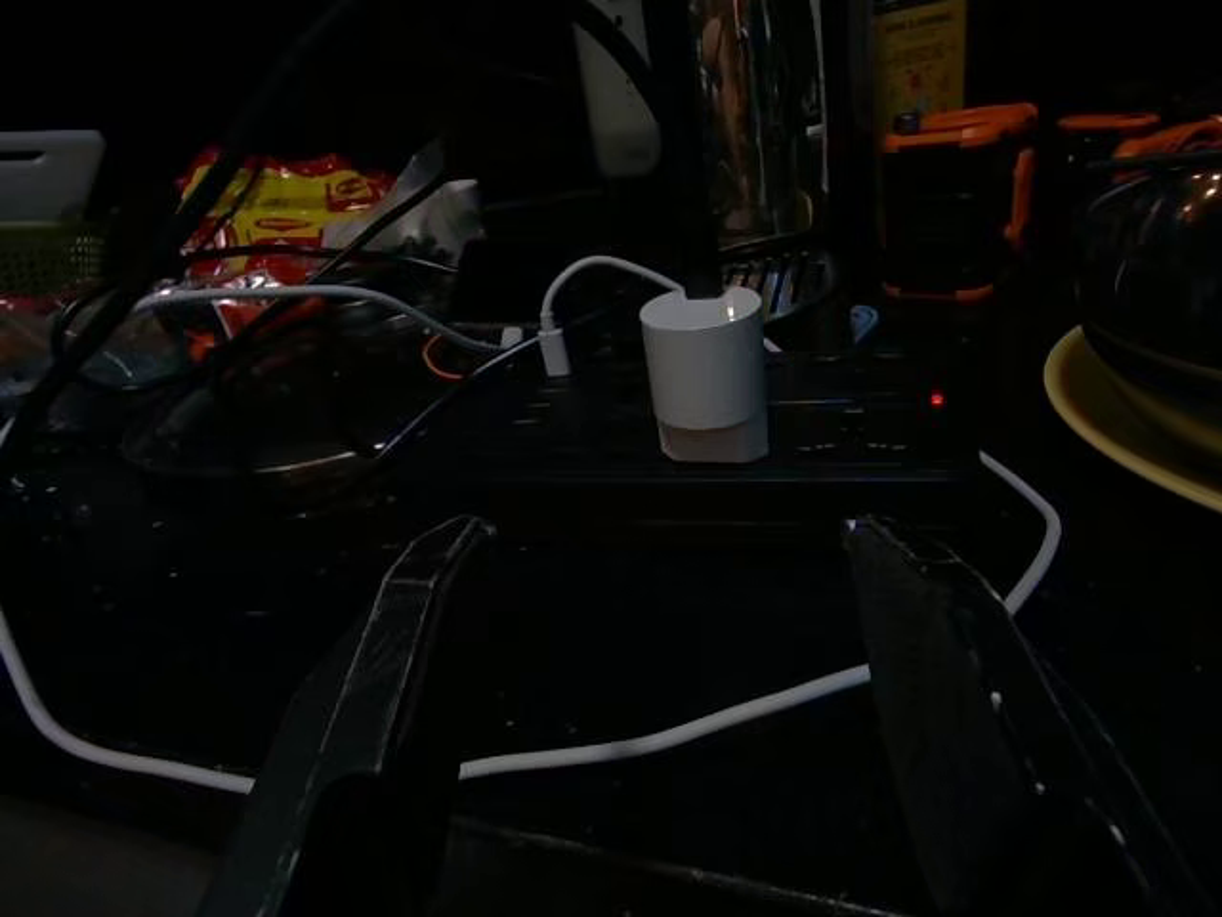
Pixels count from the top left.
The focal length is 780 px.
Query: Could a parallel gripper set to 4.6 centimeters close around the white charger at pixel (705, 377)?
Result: Yes
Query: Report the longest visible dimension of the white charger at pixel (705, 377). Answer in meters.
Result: 0.050 meters
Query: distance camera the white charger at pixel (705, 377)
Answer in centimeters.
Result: 21.6 centimeters
